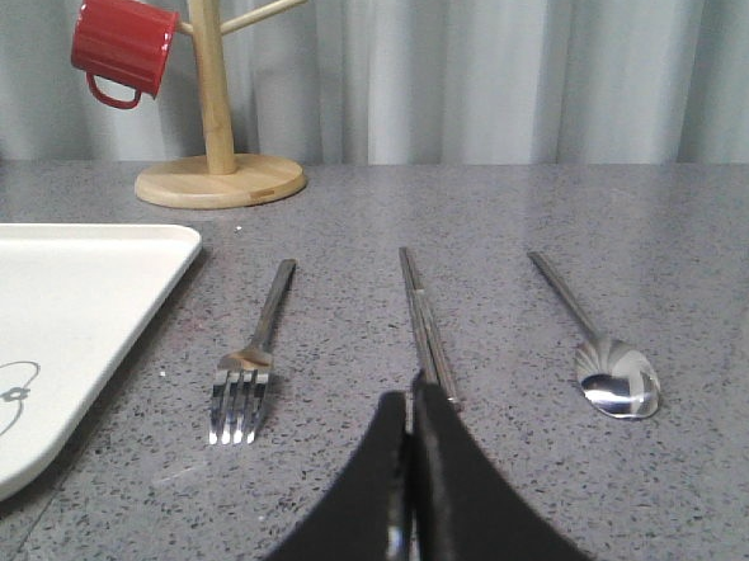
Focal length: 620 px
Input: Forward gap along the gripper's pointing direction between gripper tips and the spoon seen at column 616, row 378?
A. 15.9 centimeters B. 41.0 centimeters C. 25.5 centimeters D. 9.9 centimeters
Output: A
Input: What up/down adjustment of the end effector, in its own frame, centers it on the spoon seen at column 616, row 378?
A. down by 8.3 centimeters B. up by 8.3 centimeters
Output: A
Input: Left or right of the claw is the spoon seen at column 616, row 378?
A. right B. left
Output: A
